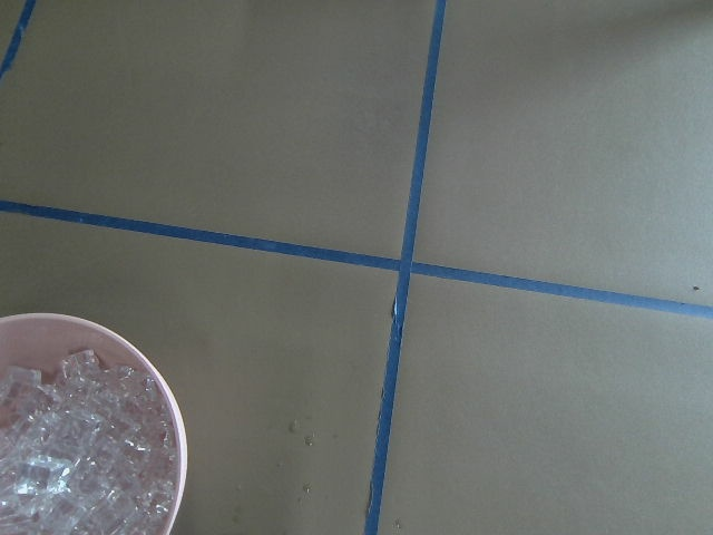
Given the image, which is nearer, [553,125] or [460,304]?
[460,304]

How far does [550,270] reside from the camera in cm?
46.0

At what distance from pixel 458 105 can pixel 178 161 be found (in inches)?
10.56

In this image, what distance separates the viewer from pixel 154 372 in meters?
0.336

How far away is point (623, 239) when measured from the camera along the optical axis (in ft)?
1.542

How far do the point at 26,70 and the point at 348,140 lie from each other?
314 mm

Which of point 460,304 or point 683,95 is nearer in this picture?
point 460,304

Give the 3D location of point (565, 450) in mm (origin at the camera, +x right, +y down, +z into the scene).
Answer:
(171, 152, 424)

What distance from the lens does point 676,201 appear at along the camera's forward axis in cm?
48.1

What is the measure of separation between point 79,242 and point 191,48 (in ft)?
0.700

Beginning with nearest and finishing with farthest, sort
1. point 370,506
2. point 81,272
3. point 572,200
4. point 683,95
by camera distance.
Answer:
point 370,506, point 81,272, point 572,200, point 683,95

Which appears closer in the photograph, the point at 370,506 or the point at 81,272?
the point at 370,506

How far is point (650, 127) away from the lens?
498mm

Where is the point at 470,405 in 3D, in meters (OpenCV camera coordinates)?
(0.094, 0.116, 0.430)

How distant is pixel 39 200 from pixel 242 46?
23.5 centimetres

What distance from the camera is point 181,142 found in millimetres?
476

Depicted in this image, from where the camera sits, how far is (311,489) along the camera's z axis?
0.409m

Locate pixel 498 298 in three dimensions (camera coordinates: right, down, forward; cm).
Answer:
(12.3, 2.8, 45.2)

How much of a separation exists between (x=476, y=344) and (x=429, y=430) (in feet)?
0.270

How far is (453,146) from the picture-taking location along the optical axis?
485mm

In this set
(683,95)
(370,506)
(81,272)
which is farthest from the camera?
(683,95)

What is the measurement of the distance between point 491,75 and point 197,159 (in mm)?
294

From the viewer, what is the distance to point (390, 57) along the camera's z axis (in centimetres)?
50.6
